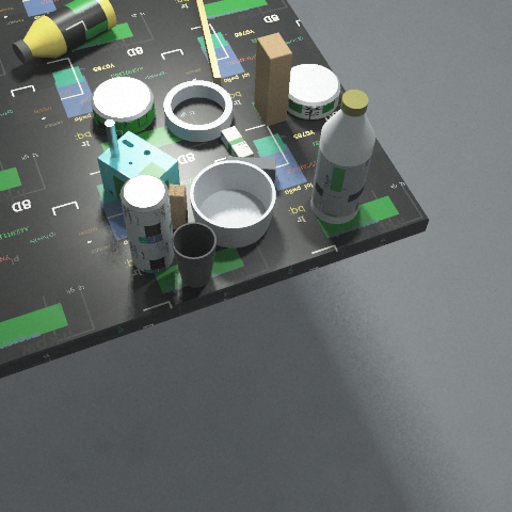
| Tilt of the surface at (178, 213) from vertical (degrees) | 0 |
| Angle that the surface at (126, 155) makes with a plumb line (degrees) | 90 |
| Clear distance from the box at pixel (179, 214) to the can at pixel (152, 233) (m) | 0.02 |
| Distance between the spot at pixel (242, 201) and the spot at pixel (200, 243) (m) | 0.11 |
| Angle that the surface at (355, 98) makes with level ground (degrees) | 0 |
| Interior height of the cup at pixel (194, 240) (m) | 0.07 |
